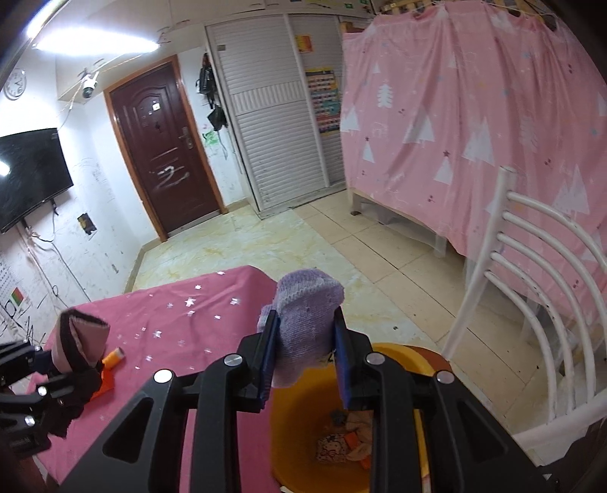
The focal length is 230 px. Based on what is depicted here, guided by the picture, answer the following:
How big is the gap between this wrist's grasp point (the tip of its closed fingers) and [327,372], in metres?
0.258

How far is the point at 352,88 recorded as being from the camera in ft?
4.278

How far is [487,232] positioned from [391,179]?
3.846ft

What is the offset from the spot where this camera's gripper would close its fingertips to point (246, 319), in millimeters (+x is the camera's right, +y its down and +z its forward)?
(-68, 33, 125)

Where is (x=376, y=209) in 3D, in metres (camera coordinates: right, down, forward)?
(0.580, -0.397, 1.791)

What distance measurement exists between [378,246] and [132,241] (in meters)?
2.606

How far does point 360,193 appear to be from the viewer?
1700mm

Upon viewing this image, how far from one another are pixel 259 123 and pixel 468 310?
80.58 inches

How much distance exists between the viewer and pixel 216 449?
0.137 ft

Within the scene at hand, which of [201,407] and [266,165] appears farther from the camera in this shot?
[266,165]

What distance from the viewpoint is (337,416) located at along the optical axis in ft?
1.281

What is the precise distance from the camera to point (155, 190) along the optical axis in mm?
2199

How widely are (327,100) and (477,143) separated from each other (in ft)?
5.505

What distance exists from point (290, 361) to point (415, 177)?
1.346 m

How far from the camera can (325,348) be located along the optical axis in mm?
102

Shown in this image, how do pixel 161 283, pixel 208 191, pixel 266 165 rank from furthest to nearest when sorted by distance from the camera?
pixel 208 191 → pixel 266 165 → pixel 161 283

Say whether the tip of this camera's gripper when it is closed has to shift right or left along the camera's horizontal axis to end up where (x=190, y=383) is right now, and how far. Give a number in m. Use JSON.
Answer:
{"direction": "left", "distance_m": 0.045}

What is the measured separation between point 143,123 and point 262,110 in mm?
1409

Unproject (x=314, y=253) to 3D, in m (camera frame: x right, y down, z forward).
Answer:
(0.071, -0.037, 1.641)

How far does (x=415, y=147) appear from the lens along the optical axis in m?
1.089

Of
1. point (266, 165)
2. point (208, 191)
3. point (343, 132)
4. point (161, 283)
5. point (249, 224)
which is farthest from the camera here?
point (208, 191)

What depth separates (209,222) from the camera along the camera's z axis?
100.64 inches

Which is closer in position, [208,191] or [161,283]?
[161,283]

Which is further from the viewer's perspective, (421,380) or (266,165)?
(266,165)

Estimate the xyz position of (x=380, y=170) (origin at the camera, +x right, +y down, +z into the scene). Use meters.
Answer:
(0.500, -0.580, 1.397)

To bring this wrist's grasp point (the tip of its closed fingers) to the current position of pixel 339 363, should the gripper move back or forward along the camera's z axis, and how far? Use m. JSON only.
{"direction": "back", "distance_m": 0.043}

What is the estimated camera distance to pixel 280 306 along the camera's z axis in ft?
0.364
